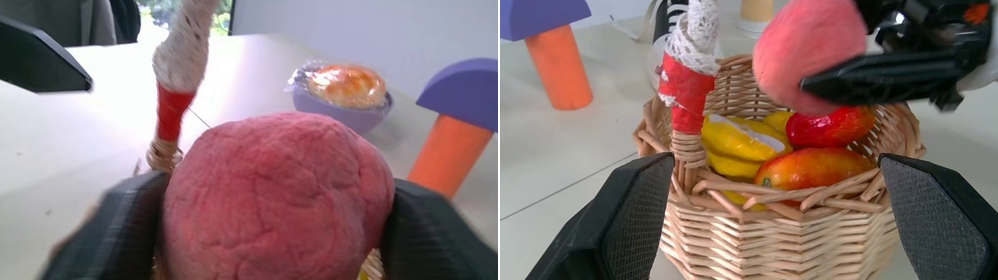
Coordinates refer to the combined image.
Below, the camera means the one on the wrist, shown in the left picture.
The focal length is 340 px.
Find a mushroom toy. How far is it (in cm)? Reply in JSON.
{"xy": [463, 124], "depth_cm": 31.2}
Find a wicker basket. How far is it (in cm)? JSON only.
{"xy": [159, 157], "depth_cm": 16.4}
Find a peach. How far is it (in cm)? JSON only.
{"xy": [272, 233], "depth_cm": 6.5}
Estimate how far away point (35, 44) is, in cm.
14.8
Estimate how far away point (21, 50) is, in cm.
15.1
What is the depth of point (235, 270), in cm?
6.6
